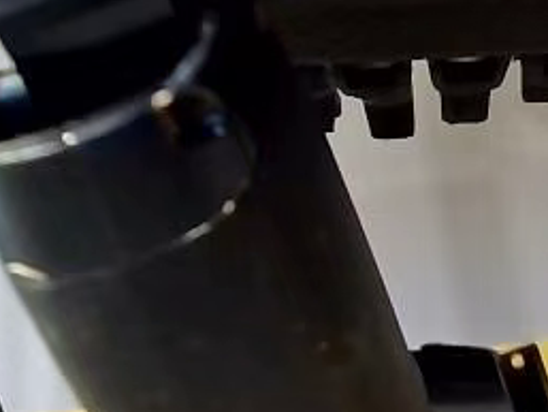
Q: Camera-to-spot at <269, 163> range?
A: around 0.063m
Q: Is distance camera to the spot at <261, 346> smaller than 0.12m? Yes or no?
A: yes
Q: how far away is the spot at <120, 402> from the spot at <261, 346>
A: around 0.015m
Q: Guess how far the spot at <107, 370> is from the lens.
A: around 0.065m
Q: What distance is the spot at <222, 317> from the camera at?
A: around 0.062m
